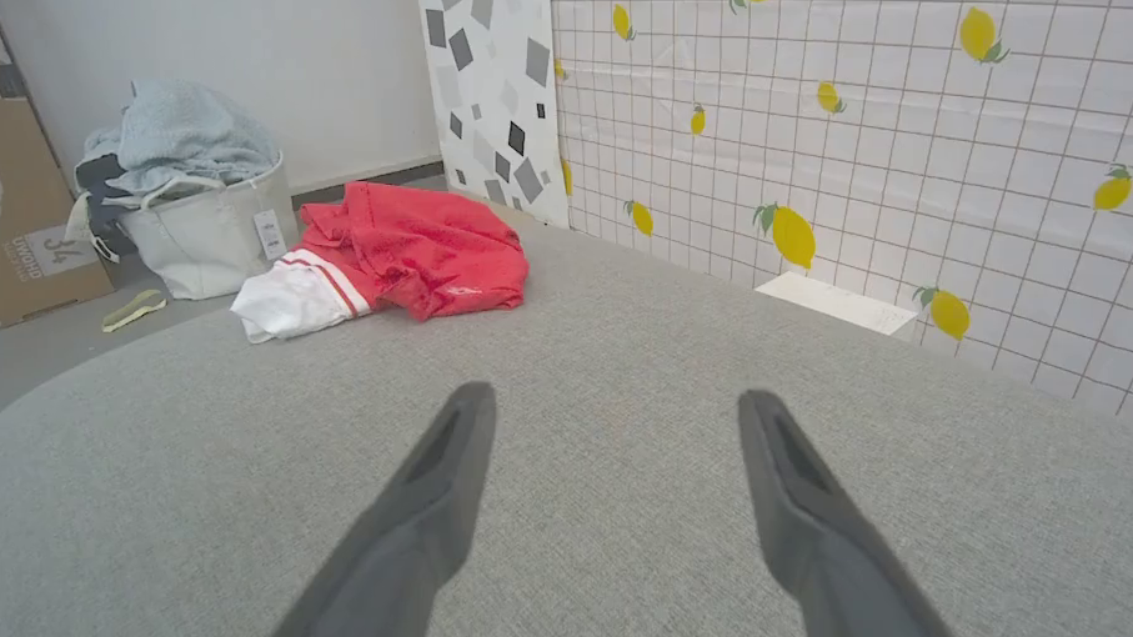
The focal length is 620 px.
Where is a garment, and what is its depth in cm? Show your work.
Location: (412, 250)
Endpoints: (271, 267), (516, 235)
Apparent size = sqrt((516 - 271)**2 + (267 - 235)**2) = 247 px
Physical size ~ 20.2 cm
Depth = focal length * physical size / apparent size = 620 * 20.2 / 247 = 50.7 cm
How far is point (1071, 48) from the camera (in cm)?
63.7
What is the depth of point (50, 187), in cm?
140.2
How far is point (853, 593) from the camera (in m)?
0.069
